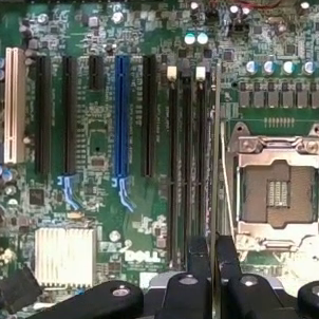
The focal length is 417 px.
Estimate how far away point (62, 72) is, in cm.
31.6
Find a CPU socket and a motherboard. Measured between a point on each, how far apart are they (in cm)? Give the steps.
CPU socket: pixel (279, 189), depth ≈ 30.2 cm
Motherboard: pixel (92, 189), depth ≈ 31.5 cm
Gap across the image ≈ 13.8 cm
Depth gap = 31.5 - 30.2 = 1.3 cm
Distance = √(gap across the image² + depth gap²) = √(13.8² + 1.3²) = 13.9 cm
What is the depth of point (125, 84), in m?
0.30
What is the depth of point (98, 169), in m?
0.32
